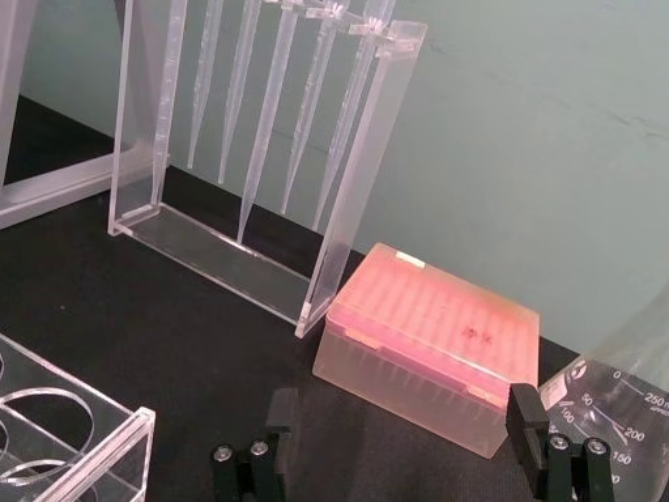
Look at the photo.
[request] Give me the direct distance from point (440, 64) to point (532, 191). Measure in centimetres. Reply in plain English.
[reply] Between point (440, 64) and point (532, 191), the distance is 20.0 centimetres.
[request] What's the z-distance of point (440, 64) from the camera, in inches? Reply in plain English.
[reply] The depth of point (440, 64) is 24.7 inches.
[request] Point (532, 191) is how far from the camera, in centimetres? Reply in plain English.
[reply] Point (532, 191) appears at a camera distance of 65.1 centimetres.
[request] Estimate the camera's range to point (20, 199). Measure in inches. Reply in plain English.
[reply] Point (20, 199) appears at a camera distance of 13.2 inches.
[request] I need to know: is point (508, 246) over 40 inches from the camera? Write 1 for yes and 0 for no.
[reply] 0
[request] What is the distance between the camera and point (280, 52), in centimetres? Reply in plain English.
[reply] Relative to the camera, point (280, 52) sits at a depth of 27.7 centimetres.
